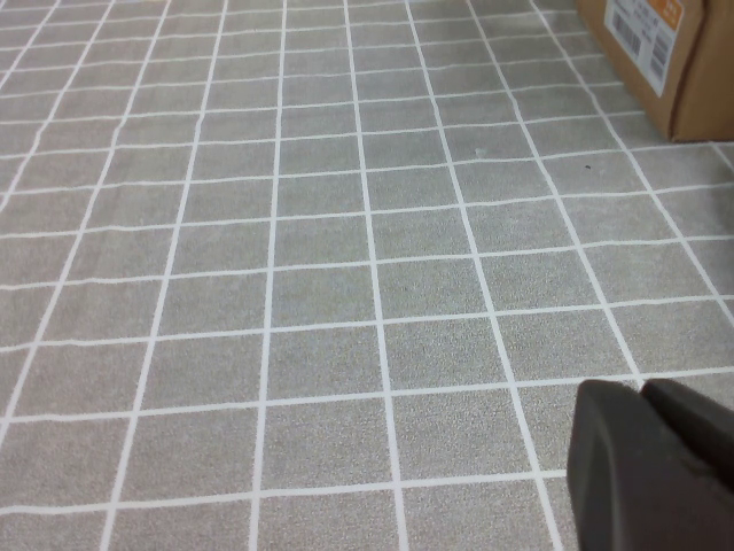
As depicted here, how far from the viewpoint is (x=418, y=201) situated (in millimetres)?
364

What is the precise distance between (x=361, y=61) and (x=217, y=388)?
29.6cm

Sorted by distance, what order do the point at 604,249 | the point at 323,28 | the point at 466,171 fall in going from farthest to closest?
the point at 323,28
the point at 466,171
the point at 604,249

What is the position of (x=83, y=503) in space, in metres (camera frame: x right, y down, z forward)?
(-0.097, 0.073, 0.243)

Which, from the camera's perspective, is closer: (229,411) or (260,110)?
(229,411)

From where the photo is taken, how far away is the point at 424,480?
0.243 metres

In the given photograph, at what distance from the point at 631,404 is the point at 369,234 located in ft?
0.828

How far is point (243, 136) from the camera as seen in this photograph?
42.2 centimetres

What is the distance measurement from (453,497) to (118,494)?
0.381ft

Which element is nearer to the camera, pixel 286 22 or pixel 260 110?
pixel 260 110

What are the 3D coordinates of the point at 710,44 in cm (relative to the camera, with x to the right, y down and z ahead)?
(17.5, -12.4, 35.3)

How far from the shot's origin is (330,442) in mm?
256

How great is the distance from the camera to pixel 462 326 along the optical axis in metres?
0.297

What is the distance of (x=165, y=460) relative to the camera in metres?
0.254

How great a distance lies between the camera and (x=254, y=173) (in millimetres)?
390

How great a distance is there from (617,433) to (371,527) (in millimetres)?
156

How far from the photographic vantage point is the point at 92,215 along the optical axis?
0.367m

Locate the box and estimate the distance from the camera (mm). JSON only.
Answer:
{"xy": [688, 80], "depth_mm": 368}
